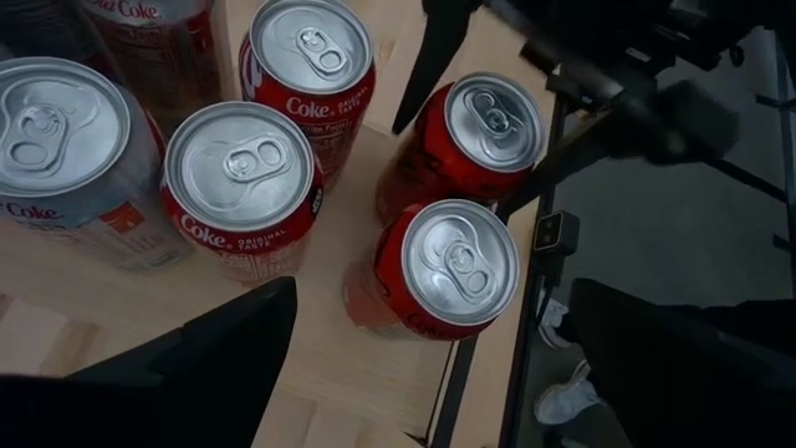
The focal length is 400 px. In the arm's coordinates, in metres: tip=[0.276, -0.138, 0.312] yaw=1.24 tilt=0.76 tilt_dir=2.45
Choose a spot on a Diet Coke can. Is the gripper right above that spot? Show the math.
Diet Coke can: pixel (429, 285)
Spot straight below the gripper: (333, 341)
Error right in the image ≈ 0.018 m
Error up in the image ≈ 0.013 m
Image right, in the arm's axes = (cos(yaw), sin(yaw)) = (cos(1.24), sin(1.24)) = (0.325, 0.946)
Image up, in the arm's axes = (-sin(yaw), cos(yaw)) = (-0.946, 0.325)
Move = error right * image right + error up * image up = 0.018 * (0.325, 0.946) + 0.013 * (-0.946, 0.325) = (-0.006, 0.021) m
New position = tip + move = (0.276, -0.138) + (-0.006, 0.021) = (0.270, -0.117) m
Distance to move = sqrt((-0.006)^2 + 0.021^2) = 0.022 m
Lined up (within 0.02 m)? 0.022 >= 0.02, so no
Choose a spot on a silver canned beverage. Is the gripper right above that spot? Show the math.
Silver canned beverage: pixel (241, 191)
Spot straight below the gripper: (333, 341)
Error right in the image ≈ -0.058 m
Error up in the image ≈ 0.046 m
Image right, in the arm's axes = (cos(yaw), sin(yaw)) = (cos(1.24), sin(1.24)) = (0.325, 0.946)
Image up, in the arm's axes = (-sin(yaw), cos(yaw)) = (-0.946, 0.325)
Move = error right * image right + error up * image up = -0.058 * (0.325, 0.946) + 0.046 * (-0.946, 0.325) = (-0.062, -0.040) m
New position = tip + move = (0.276, -0.138) + (-0.062, -0.040) = (0.214, -0.178) m
Distance to move = sqrt((-0.062)^2 + (-0.040)^2) = 0.074 m
Lined up (within 0.02 m)? 0.074 >= 0.02, so no
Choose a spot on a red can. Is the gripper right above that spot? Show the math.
Red can: pixel (470, 149)
Spot straight below the gripper: (333, 341)
Error right in the image ≈ 0.039 m
Error up in the image ≈ 0.079 m
Image right, in the arm's axes = (cos(yaw), sin(yaw)) = (cos(1.24), sin(1.24)) = (0.325, 0.946)
Image up, in the arm's axes = (-sin(yaw), cos(yaw)) = (-0.946, 0.325)
Move = error right * image right + error up * image up = 0.039 * (0.325, 0.946) + 0.079 * (-0.946, 0.325) = (-0.062, 0.063) m
New position = tip + move = (0.276, -0.138) + (-0.062, 0.063) = (0.214, -0.075) m
Distance to move = sqrt((-0.062)^2 + 0.063^2) = 0.088 m
Lined up (within 0.02 m)? 0.088 >= 0.02, so no
